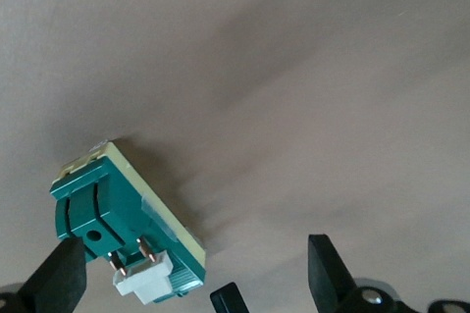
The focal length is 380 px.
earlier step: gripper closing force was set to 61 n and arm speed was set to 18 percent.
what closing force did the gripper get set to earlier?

the closing force was set to 61 n.

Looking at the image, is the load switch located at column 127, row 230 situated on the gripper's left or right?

Left.

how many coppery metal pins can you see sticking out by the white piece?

two pins

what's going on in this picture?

a teal and cream plastic device with a white part on one end sits on a plain greyish surface, with black gripper parts along the bottom edge.

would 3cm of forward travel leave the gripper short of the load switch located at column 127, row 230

Yes.

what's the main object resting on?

it's resting on a plain greyish-beige surface.

